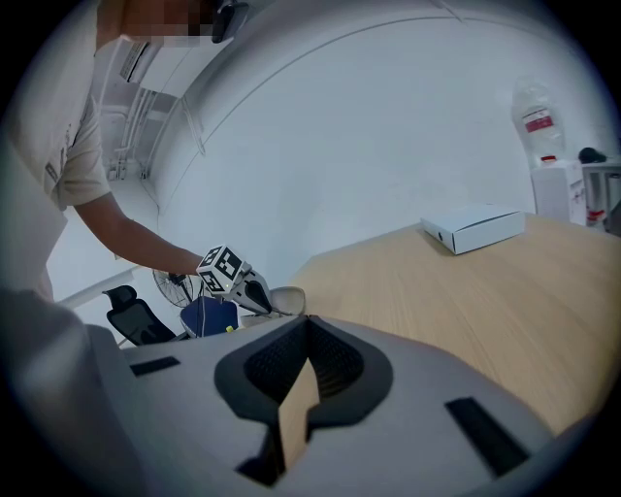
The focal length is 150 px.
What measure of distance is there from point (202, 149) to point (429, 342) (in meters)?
1.882

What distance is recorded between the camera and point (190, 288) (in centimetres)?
141.1

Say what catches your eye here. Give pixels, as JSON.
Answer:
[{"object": "bottle", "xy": [537, 120]}]

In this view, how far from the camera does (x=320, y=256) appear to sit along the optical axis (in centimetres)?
85.7

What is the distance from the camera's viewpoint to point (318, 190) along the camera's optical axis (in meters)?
0.837

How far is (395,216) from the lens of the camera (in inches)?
28.42

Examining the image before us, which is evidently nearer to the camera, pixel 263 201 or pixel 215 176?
pixel 263 201

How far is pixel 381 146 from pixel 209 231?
5.325ft

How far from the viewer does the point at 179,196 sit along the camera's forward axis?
142.1 cm

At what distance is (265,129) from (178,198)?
5.021 ft

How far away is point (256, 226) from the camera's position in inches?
42.20

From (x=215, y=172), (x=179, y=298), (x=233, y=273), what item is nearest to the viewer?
(x=233, y=273)

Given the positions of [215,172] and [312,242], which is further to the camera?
[215,172]

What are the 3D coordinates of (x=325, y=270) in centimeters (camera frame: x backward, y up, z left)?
(-59.9, -10.7, -5.8)

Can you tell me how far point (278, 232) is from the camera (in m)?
1.014

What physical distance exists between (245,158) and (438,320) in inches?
50.75

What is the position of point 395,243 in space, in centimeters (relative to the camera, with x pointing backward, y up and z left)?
(-55.9, 0.6, -34.8)

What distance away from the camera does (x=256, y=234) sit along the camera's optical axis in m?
1.093
